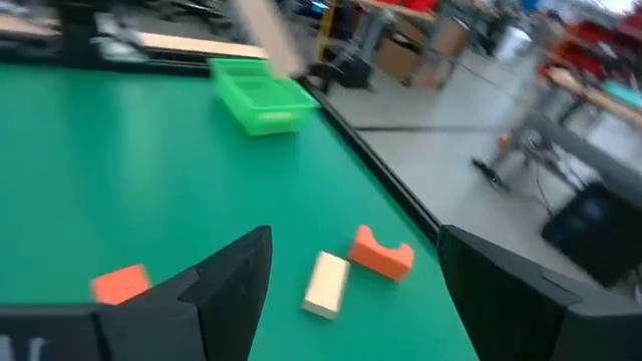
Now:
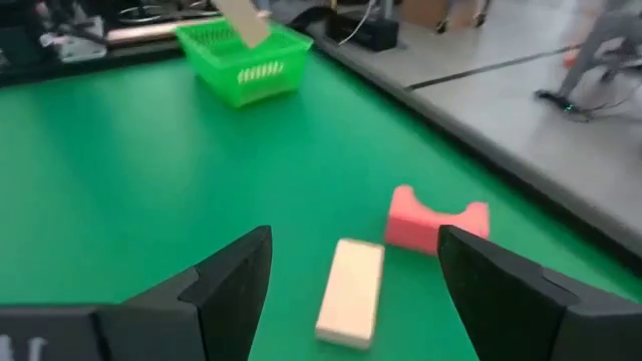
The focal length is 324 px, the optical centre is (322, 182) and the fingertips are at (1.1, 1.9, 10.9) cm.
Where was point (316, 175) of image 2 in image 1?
[304, 204]
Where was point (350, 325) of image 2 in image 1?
[325, 302]
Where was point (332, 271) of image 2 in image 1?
[315, 268]
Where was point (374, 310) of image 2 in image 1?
[340, 296]
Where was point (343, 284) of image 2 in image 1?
[323, 278]
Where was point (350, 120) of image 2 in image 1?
[332, 167]
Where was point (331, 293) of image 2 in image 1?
[314, 281]
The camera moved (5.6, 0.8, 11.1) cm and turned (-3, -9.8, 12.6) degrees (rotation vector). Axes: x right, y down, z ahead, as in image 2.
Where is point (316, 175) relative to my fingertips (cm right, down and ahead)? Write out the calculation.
Same point in image 1: (304, 204)
Lens distortion: small
With the camera's turn undone = (304, 204) rotated by (3, 9.8, -12.6) degrees = (363, 184)
Shift in x = 363 - 316 = 47 px
Pixels from centre = 363 - 322 = 41 px
Depth = (focal length × move right - pixels from centre × move ahead) / shift = (324 × 5.6 - 41 × 11.1) / 47 = (1814.4 - 455.1) / 47 = 1359.3 / 47 = 28.9 cm
Right of the camera = (x - centre x) × depth / focal length = (316 - 322) × 28.9 / 324 = -0.5 cm
Down from the camera = (y - centre y) × depth / focal length = (175 - 182) × 28.9 / 324 = -0.6 cm
From the fingertips = (right, down, depth) - fingertips = (-0.5, -0.6, 28.9) - (1.1, 1.9, 10.9) = (-1.6, -2.5, 18.0) cm
Is that point where the fingertips would close? no
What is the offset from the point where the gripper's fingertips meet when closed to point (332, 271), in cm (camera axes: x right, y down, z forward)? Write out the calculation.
Same point in image 1: (315, 268)
Lens distortion: small
With the camera's turn undone = (315, 268) rotated by (3, 9.8, -12.6) degrees = (387, 245)
Shift in x = 387 - 332 = 55 px
Pixels from centre = 387 - 322 = 65 px
Depth = (focal length × move right - pixels from centre × move ahead) / shift = (324 × 5.6 - 65 × 11.1) / 55 = (1814.4 - 721.5) / 55 = 1092.9 / 55 = 19.9 cm
Right of the camera = (x - centre x) × depth / focal length = (332 - 322) × 19.9 / 324 = 0.6 cm
Down from the camera = (y - centre y) × depth / focal length = (271 - 182) × 19.9 / 324 = 5.5 cm
From the fingertips = (right, down, depth) - fingertips = (0.6, 5.5, 19.9) - (1.1, 1.9, 10.9) = (-0.5, 3.6, 9.0) cm
Is that point where the fingertips would close? no
